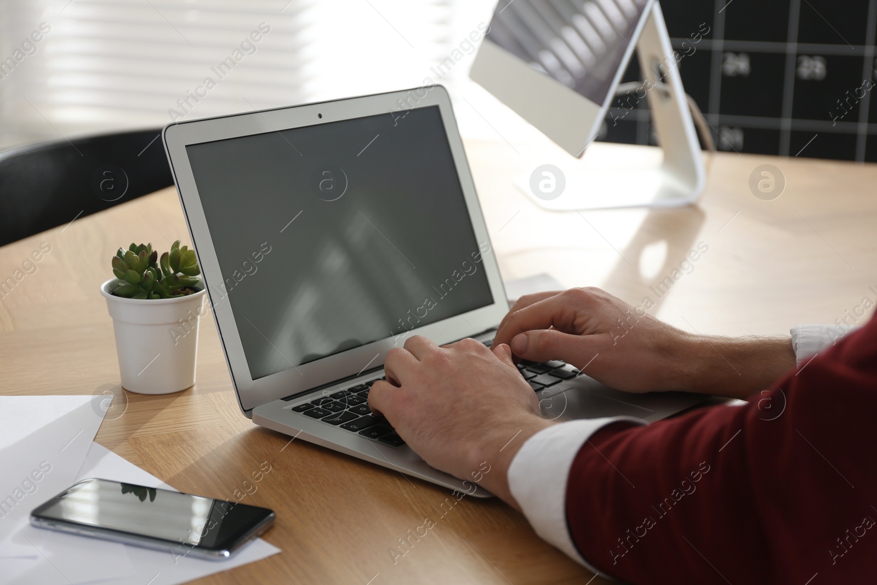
object length the laptop - 38.7 cm
the smartphone real-world length - 13.2 cm
depth reading for the laptop keyboard - 76.4 cm
distance from camera to the smartphone - 67.6 cm
the white ceramic pot longest visible dimension - 8.7 cm
lens-to-white ceramic pot distance - 83.3 cm
